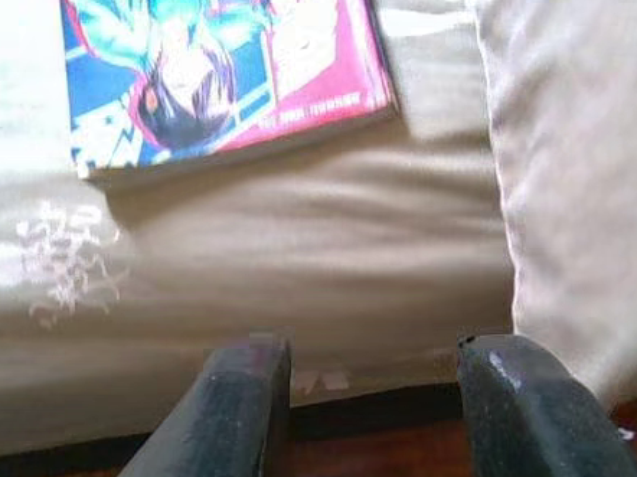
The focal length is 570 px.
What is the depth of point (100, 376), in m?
0.341
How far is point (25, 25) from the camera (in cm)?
30.6
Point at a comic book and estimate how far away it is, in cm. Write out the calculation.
Location: (189, 69)
Endpoints: (68, 81), (382, 56)
Size in the image = √((382 - 68)² + (81 - 56)²) = 315 px
Real size ≈ 16.4 cm
Depth = focal length · real size / size in the image = 570 · 16.4 / 315 = 29.7 cm
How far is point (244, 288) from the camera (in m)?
0.304
